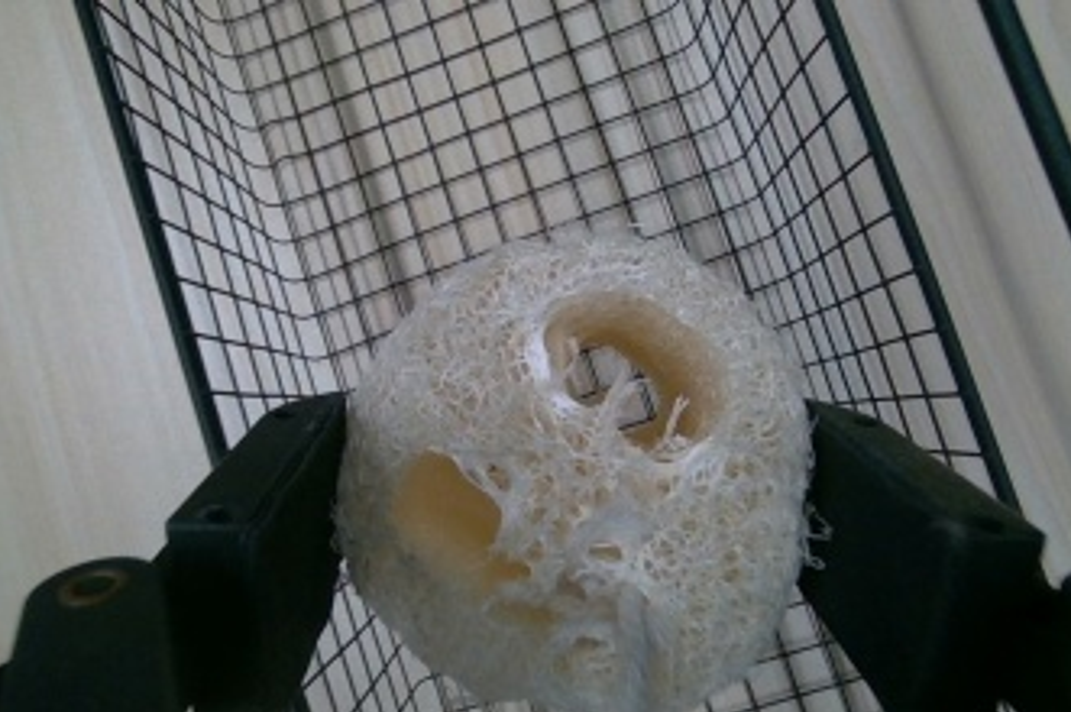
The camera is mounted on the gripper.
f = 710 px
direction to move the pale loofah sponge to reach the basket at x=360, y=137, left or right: left
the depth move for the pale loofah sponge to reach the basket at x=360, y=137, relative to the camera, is farther
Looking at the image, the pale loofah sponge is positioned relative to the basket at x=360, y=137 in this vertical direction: down.
